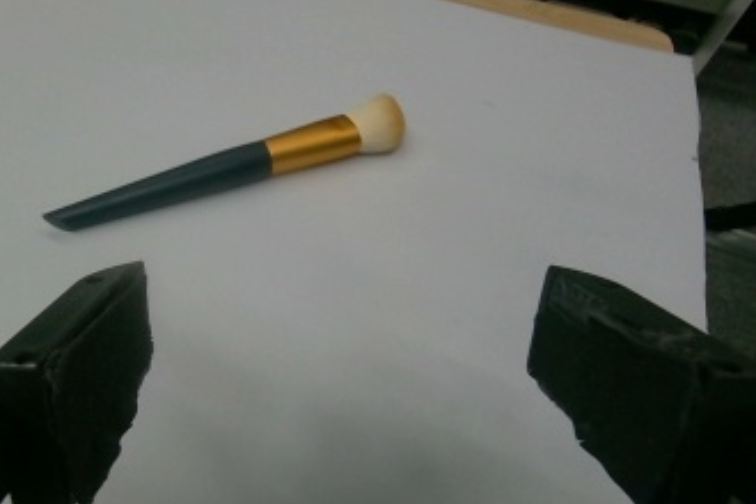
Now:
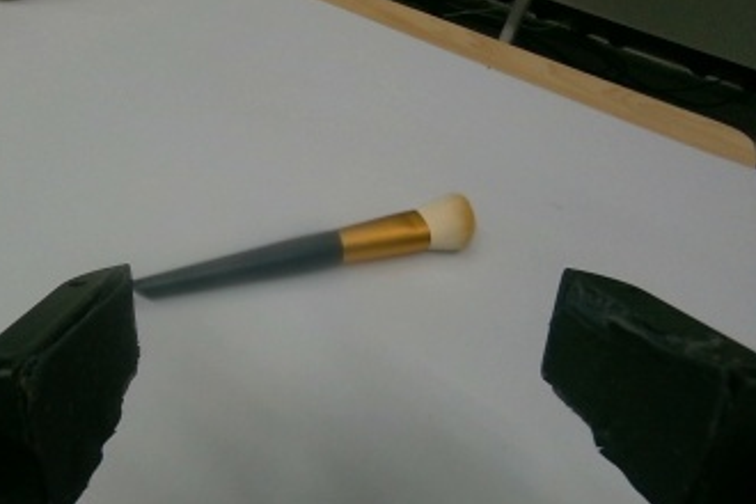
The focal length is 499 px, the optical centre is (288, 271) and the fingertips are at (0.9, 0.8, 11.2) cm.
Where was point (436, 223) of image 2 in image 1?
[365, 126]
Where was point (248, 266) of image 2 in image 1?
[174, 185]
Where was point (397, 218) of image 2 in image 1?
[325, 123]
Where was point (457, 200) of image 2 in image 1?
[384, 101]
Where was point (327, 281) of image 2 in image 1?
[257, 194]
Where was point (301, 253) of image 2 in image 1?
[227, 167]
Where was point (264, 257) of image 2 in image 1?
[190, 174]
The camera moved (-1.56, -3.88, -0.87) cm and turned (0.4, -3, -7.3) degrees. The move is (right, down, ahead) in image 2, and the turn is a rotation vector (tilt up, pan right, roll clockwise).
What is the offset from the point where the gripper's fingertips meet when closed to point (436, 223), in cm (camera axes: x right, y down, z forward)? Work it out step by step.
Same point in image 1: (365, 126)
Lens distortion: small
Without the rotation = (365, 126) rotated by (-0.4, 3, 7.3) degrees = (410, 141)
Parallax in y = 141 - 223 = -82 px
Pixels from centre = 141 - 271 = -130 px
Depth = (focal length · move down - pixels from centre · move ahead) / parallax = (499 · (-3.88) - (-130) · (-0.87)) / (-82) = (-1936.12 - 113.1) / (-82) = -2049.22 / (-82) = 25.0 cm
Right of the camera = (x - centre x) · depth / focal length = (436 - 288) · 25.0 / 499 = 7.4 cm
Down from the camera = (y - centre y) · depth / focal length = (223 - 271) · 25.0 / 499 = -2.4 cm
Offset = (right, down, depth) - fingertips = (7.4, -2.4, 25.0) - (0.9, 0.8, 11.2) = (6.5, -3.2, 13.8) cm
Would the fingertips close on that exact spot? no
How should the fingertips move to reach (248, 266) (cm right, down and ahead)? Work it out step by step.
Same point in image 1: (174, 185)
Lens distortion: small
Without the rotation = (174, 185) rotated by (-0.4, 3, 7.3) degrees = (213, 177)
Parallax in y = 177 - 266 = -89 px
Pixels from centre = 177 - 271 = -94 px
Depth = (focal length · move down - pixels from centre · move ahead) / parallax = (499 · (-3.88) - (-94) · (-0.87)) / (-89) = (-1936.12 - 81.78) / (-89) = -2017.9 / (-89) = 22.7 cm
Right of the camera = (x - centre x) · depth / focal length = (248 - 288) · 22.7 / 499 = -1.8 cm
Down from the camera = (y - centre y) · depth / focal length = (266 - 271) · 22.7 / 499 = -0.2 cm
Offset = (right, down, depth) - fingertips = (-1.8, -0.2, 22.7) - (0.9, 0.8, 11.2) = (-2.7, -1.0, 11.5) cm
Would the fingertips close on that exact spot? no
